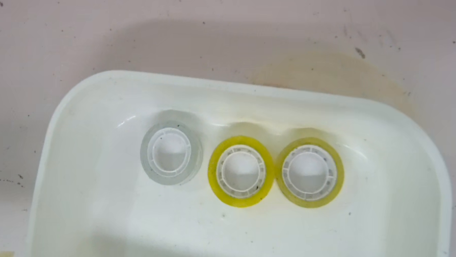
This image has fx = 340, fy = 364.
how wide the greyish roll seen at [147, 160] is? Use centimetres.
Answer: 5.1
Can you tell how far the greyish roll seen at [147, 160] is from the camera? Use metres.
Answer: 0.283
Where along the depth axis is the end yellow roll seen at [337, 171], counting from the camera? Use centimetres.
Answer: 24.4
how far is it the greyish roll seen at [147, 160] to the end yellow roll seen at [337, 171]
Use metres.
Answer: 0.145
